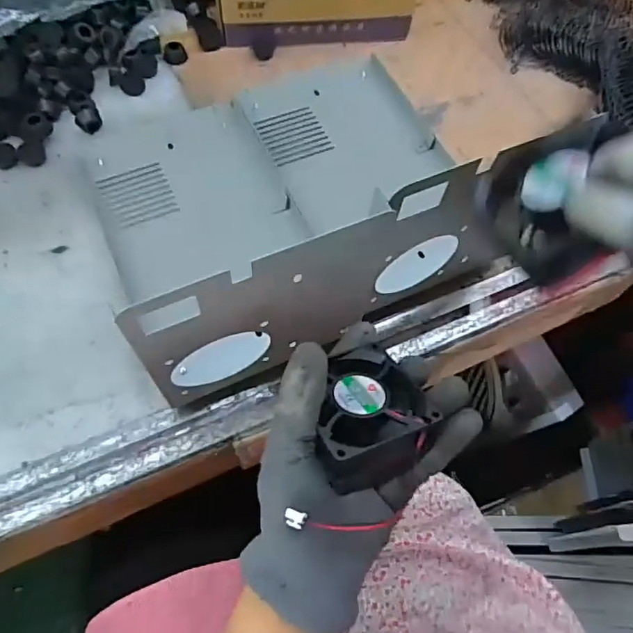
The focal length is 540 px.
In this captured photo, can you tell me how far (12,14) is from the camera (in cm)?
50.6

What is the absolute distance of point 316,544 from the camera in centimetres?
27.4

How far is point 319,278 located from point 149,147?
280 millimetres

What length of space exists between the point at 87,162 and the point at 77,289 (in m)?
0.131

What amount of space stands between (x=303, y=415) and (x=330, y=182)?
0.273m

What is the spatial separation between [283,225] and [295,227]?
0.038ft

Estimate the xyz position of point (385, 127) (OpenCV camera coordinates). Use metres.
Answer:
(0.067, -0.182, 0.524)

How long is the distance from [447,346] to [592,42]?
15.40 inches

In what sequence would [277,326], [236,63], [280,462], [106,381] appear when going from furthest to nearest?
[236,63], [106,381], [277,326], [280,462]

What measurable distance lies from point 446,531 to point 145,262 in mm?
337

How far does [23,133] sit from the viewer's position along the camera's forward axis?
504mm

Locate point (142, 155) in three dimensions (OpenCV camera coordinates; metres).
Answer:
(-0.161, -0.149, 0.502)

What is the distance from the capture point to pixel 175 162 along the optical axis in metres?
0.496

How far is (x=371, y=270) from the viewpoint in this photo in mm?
351

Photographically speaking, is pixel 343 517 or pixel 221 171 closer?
pixel 343 517

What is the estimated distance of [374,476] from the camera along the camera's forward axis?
313 millimetres

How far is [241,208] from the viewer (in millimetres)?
477

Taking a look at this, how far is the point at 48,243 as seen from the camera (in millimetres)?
473

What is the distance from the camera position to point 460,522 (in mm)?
481

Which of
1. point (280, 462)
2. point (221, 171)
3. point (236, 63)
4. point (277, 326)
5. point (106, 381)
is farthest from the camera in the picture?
point (236, 63)

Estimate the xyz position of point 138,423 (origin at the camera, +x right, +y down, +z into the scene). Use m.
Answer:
(-0.133, 0.080, 0.407)

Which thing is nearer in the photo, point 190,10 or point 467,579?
point 467,579

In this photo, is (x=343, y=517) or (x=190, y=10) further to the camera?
(x=190, y=10)
